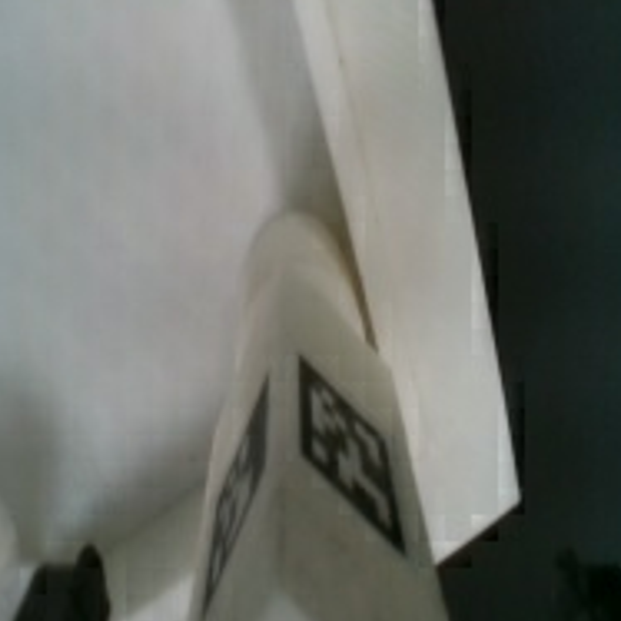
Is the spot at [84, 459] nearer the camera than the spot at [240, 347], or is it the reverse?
the spot at [240, 347]

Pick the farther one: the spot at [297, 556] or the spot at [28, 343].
the spot at [28, 343]

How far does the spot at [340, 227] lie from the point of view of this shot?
about 15.3cm

